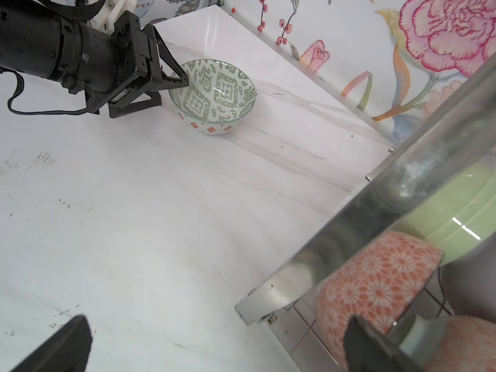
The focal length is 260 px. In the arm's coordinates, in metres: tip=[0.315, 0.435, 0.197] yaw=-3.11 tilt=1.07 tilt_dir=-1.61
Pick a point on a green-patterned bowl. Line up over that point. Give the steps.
Green-patterned bowl: pixel (215, 101)
Where the gripper would land: (188, 354)
Offset right in the image ≈ 0.026 m
Offset up in the image ≈ 0.308 m
Image right, in the arm's axes = (cos(yaw), sin(yaw)) = (cos(-3.11), sin(-3.11)) = (-1.000, -0.032)
Image up, in the arm's axes = (-sin(yaw), cos(yaw)) = (0.032, -1.000)
Move = offset right · image right + offset up · image up = 0.026 · (-1.000, -0.032) + 0.308 · (0.032, -1.000) = (-0.016, -0.309) m
Target = tip + move = (0.315, 0.435) + (-0.016, -0.309) = (0.299, 0.126) m
Length of the move = √((-0.016)² + (-0.309)²) = 0.309 m
Lined up already (within 0.02 m)? 0.309 ≥ 0.02, so no
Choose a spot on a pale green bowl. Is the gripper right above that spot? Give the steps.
Pale green bowl: pixel (463, 213)
Where the gripper would land: (188, 354)
Offset right in the image ≈ 0.211 m
Offset up in the image ≈ 0.083 m
Image right, in the arm's axes = (cos(yaw), sin(yaw)) = (cos(-3.11), sin(-3.11)) = (-1.000, -0.032)
Image up, in the arm's axes = (-sin(yaw), cos(yaw)) = (0.032, -1.000)
Move = offset right · image right + offset up · image up = 0.211 · (-1.000, -0.032) + 0.083 · (0.032, -1.000) = (-0.208, -0.090) m
Target = tip + move = (0.315, 0.435) + (-0.208, -0.090) = (0.107, 0.345) m
Length of the move = √((-0.208)² + (-0.090)²) = 0.227 m
Lined up (within 0.02 m)? 0.227 ≥ 0.02, so no
